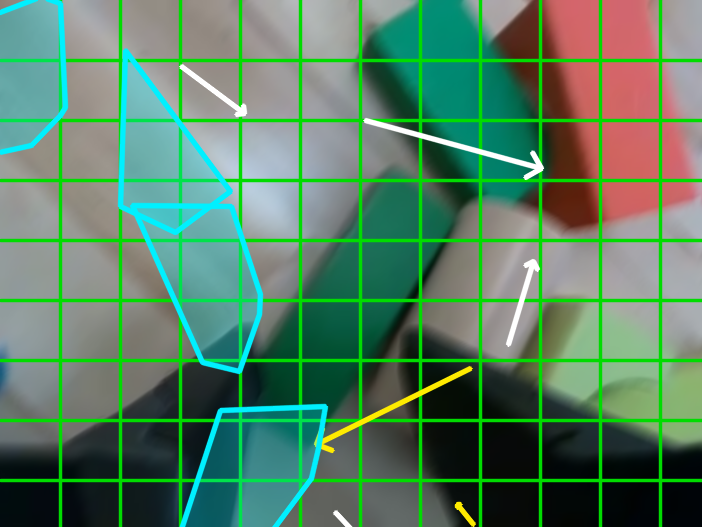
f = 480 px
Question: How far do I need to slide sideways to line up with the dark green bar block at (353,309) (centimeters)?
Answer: 0.3 to the right

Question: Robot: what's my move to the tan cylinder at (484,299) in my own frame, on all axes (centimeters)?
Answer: 3.3 to the right, then 0.9 up, then 0.6 forward

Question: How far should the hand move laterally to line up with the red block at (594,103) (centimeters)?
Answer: 5.9 to the right

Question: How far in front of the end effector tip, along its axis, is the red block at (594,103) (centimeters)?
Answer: 2.2

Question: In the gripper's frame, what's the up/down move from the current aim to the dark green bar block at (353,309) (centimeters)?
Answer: 0.3 up

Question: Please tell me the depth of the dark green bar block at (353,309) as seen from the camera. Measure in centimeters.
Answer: 12.0

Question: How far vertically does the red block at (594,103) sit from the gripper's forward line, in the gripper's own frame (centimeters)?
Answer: 5.2 up

